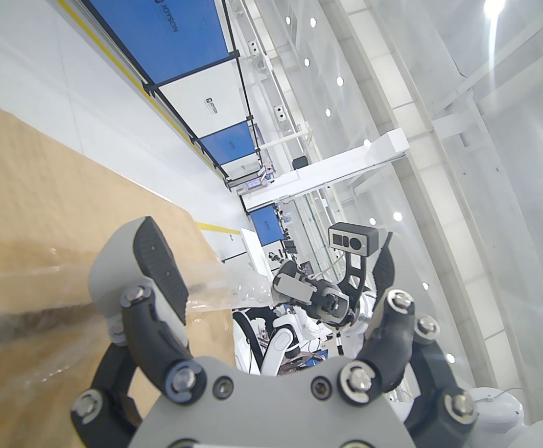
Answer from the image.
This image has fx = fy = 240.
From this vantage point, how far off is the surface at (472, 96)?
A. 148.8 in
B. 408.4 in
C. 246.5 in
C. 246.5 in
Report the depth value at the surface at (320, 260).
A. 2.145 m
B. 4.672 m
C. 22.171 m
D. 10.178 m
D. 10.178 m
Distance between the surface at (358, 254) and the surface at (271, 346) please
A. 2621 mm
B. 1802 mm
B. 1802 mm
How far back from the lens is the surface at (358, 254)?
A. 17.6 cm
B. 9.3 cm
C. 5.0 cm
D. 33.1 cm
D. 33.1 cm
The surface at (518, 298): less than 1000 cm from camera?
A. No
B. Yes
B. Yes
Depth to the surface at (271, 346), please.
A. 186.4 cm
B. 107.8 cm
A. 186.4 cm
